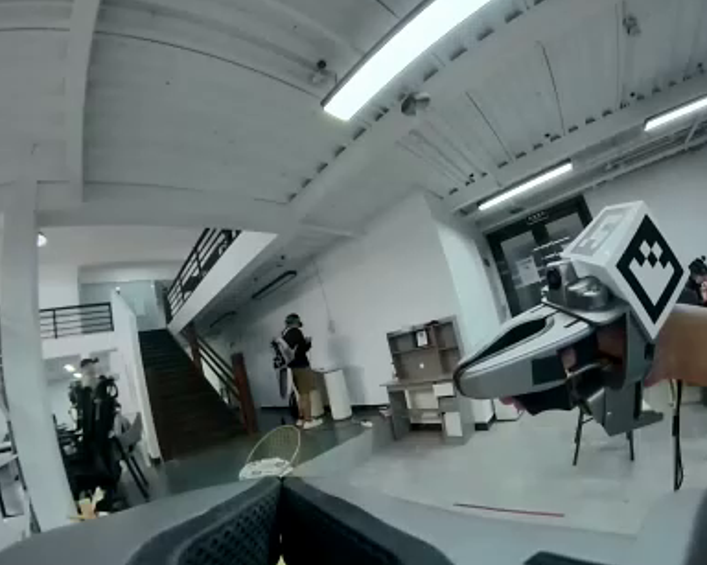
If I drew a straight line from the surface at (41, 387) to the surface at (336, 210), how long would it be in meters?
About 3.32 meters, straight-line.
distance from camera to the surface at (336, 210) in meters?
Depth: 3.43 meters.
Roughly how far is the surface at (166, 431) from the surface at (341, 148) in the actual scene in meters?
roughly 3.93 meters
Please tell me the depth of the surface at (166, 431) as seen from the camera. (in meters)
Close to 2.75 meters.
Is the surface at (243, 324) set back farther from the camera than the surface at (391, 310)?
Yep
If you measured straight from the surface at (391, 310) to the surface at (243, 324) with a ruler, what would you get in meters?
Estimated: 3.36 meters.
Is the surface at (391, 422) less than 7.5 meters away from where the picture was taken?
Yep
